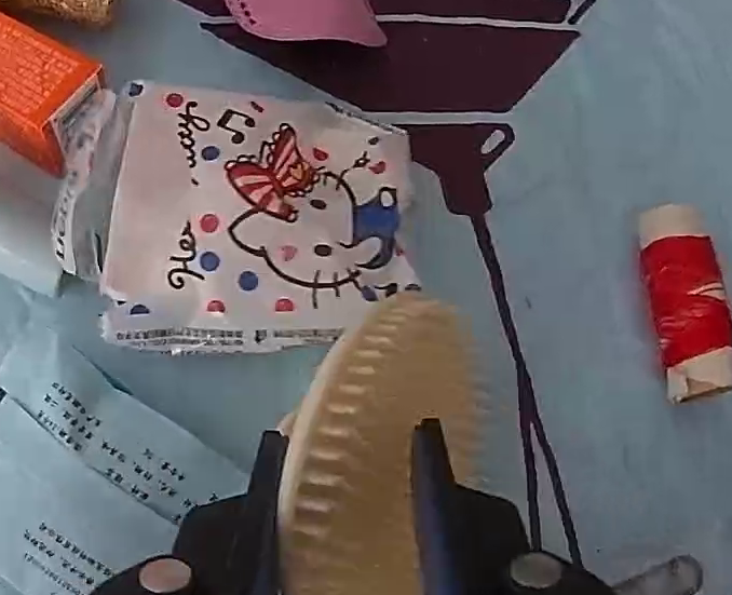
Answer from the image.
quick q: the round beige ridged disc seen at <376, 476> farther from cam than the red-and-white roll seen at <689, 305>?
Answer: no
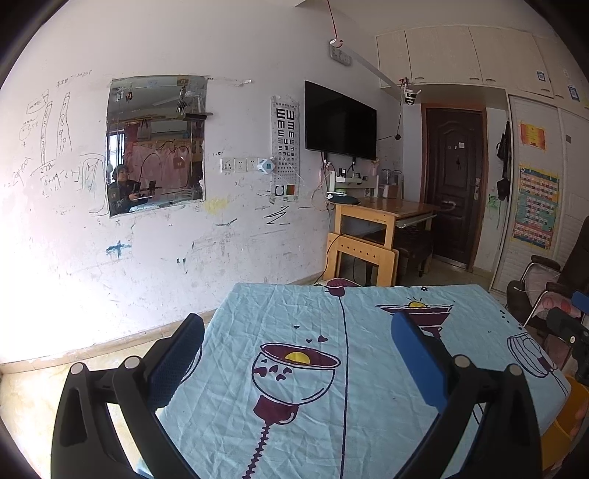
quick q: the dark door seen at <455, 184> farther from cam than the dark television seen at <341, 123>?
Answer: yes
